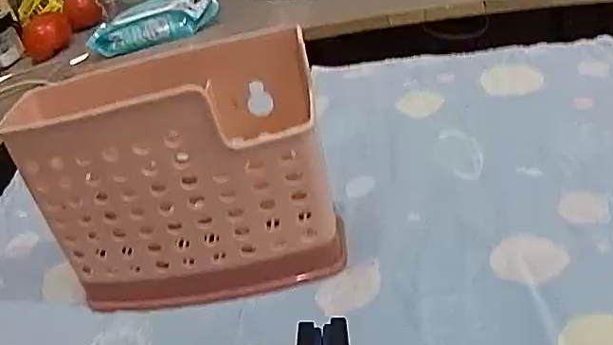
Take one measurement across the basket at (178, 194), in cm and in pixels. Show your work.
Real span ~ 16.3 cm
Opposite edges: (145, 55), (195, 303)
Apparent span = sqrt((195 - 145)**2 + (303 - 55)**2) = 253 px
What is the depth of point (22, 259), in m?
0.45
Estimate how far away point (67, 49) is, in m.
0.90
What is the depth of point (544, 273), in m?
0.33
